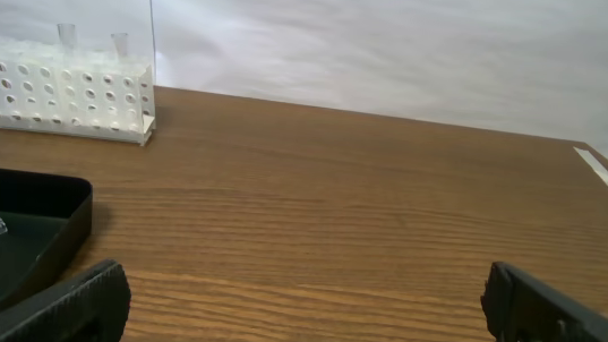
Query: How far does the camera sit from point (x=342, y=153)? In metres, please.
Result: 0.507 metres
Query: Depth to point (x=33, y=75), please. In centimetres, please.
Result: 40.1 centimetres
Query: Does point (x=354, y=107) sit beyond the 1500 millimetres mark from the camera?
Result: no
